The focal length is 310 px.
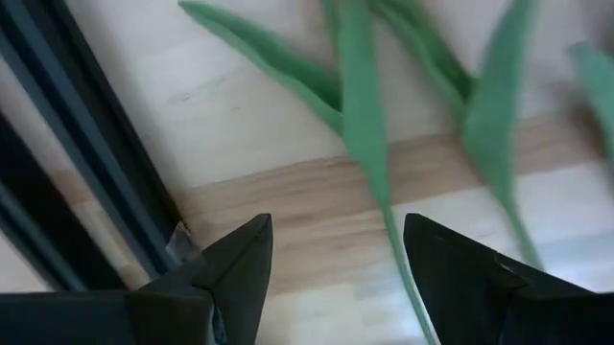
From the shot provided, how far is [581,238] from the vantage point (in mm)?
168

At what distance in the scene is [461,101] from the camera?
13.2 cm

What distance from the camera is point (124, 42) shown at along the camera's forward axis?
0.417 feet

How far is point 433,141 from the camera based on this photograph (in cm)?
14.5

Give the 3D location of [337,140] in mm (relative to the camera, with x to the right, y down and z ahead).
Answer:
(13, -16, 146)

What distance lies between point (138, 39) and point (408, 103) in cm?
11.7

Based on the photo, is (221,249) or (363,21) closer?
(221,249)

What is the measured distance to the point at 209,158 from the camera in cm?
15.0

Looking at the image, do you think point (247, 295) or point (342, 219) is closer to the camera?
point (247, 295)

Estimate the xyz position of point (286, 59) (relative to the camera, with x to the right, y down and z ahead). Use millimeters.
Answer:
(-10, -48, 128)

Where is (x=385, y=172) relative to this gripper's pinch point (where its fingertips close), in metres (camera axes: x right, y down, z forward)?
(0.026, -0.021, 0.042)

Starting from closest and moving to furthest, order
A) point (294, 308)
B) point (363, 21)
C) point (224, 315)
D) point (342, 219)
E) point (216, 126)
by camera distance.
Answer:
point (224, 315)
point (363, 21)
point (216, 126)
point (342, 219)
point (294, 308)

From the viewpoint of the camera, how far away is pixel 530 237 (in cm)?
16.8

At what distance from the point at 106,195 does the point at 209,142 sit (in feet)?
0.171

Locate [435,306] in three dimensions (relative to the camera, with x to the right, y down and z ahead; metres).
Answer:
(0.035, 0.036, 0.086)

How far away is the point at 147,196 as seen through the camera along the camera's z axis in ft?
0.484

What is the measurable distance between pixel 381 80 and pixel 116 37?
4.40 inches

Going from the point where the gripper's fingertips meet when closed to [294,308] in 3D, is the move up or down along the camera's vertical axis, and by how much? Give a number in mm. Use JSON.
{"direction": "down", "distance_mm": 64}

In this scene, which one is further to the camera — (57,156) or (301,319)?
(301,319)

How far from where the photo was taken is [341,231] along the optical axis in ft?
0.550

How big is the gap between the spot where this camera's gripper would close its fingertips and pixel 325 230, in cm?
5.9

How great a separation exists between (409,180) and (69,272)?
17.9cm

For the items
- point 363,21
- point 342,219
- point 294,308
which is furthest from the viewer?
point 294,308

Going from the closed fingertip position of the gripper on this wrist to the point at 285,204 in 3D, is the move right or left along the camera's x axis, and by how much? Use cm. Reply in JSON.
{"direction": "left", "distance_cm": 2.3}

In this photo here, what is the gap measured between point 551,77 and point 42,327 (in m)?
0.176

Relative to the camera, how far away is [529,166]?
0.493 feet

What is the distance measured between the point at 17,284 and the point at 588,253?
12.45 inches
